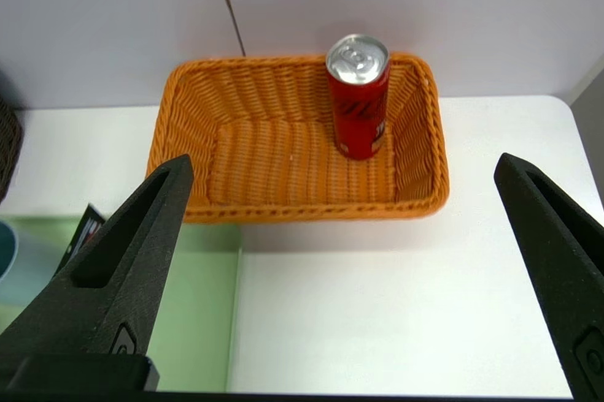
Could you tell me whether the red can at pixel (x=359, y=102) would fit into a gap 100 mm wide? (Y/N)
Y.
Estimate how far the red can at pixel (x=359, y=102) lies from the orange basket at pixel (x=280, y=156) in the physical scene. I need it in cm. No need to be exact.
Best guess: 15 cm.
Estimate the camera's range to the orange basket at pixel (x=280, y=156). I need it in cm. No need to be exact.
Somewhere near 49 cm.
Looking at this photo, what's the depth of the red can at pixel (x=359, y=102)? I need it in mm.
Approximately 362 mm.
